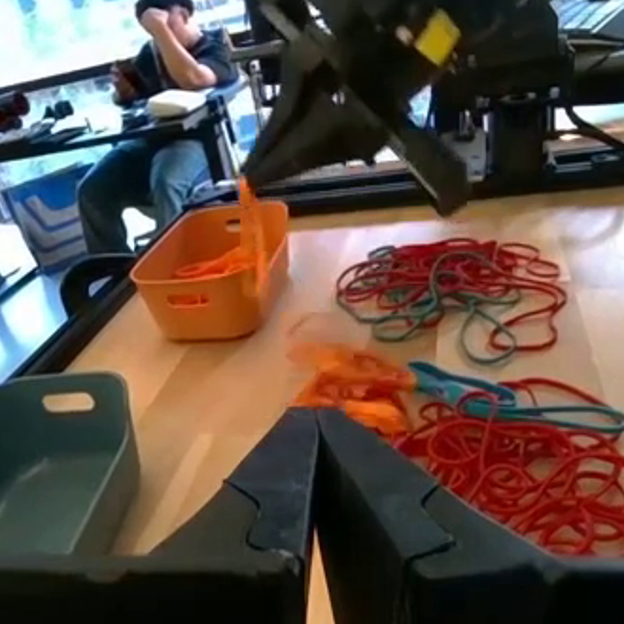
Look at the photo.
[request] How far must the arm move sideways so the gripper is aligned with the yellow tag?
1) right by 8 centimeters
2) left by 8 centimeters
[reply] 1
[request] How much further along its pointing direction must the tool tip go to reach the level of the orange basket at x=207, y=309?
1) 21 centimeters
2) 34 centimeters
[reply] 2
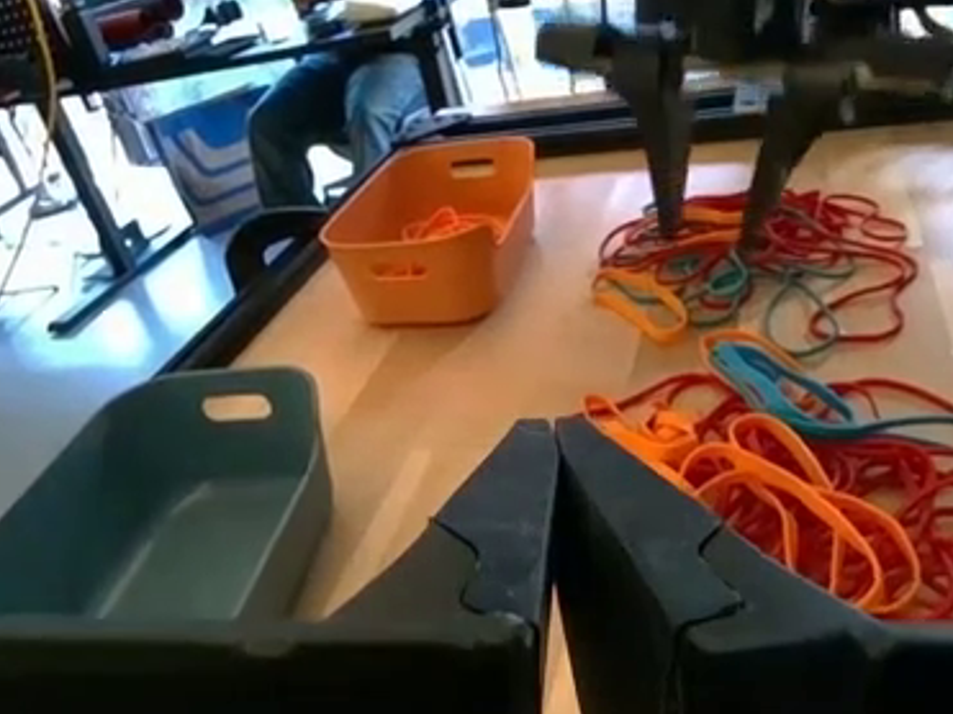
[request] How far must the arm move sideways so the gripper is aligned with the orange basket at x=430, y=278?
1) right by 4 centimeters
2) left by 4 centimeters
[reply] 2
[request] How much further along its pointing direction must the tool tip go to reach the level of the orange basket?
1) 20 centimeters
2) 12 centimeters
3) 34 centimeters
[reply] 3
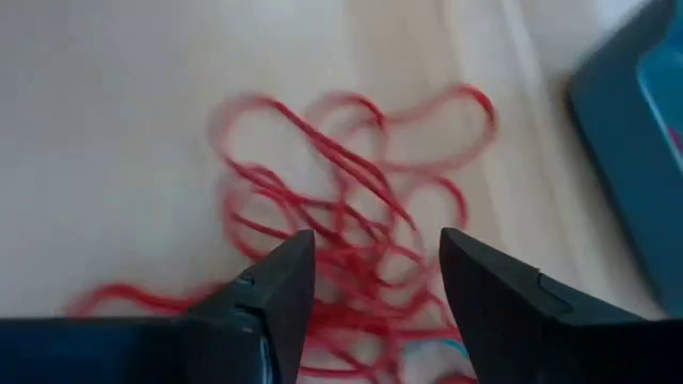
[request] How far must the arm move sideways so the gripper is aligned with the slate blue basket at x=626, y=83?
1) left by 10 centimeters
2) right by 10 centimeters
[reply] 2
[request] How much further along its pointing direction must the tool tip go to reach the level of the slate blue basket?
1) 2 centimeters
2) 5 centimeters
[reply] 2
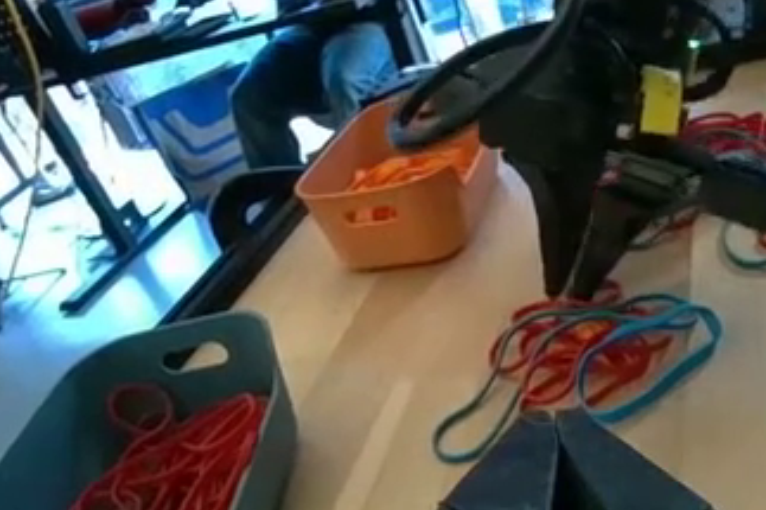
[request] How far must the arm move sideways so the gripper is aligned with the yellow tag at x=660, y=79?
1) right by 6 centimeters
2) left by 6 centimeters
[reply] 1
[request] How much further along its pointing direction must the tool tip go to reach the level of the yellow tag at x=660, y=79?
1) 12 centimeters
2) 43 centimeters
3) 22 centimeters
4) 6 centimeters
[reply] 3
